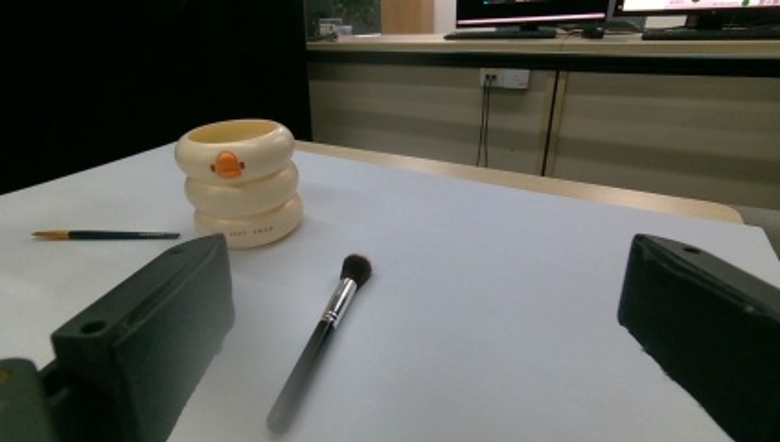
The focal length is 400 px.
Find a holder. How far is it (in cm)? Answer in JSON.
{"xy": [241, 185], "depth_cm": 33.4}
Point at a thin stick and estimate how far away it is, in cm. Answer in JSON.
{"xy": [105, 236], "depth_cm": 39.1}
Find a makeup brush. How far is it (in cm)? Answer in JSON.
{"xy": [319, 337], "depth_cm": 25.1}
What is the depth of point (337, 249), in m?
0.360
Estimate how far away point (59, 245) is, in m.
0.384
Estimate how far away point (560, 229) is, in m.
0.377
